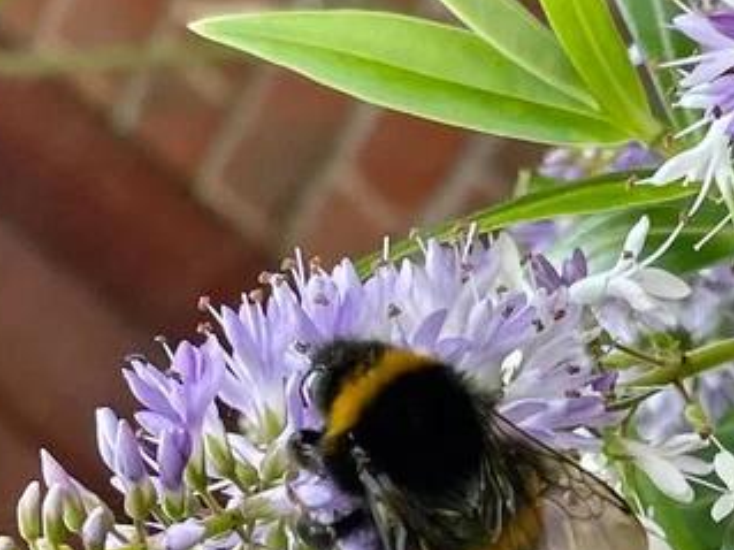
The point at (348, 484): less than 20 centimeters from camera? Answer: Yes
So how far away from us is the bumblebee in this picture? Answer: 16.4 centimeters
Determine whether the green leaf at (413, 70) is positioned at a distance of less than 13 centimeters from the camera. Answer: No
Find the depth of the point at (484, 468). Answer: 16.3 centimeters
